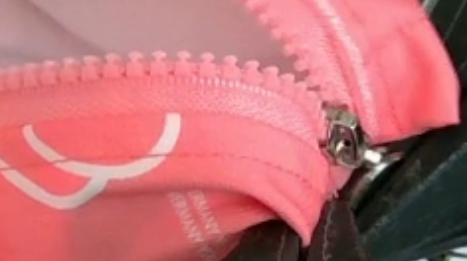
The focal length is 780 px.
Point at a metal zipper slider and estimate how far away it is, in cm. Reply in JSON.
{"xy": [349, 149], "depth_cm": 14.7}
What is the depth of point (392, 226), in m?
0.157
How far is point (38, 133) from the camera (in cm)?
12.3
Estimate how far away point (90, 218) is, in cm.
12.3
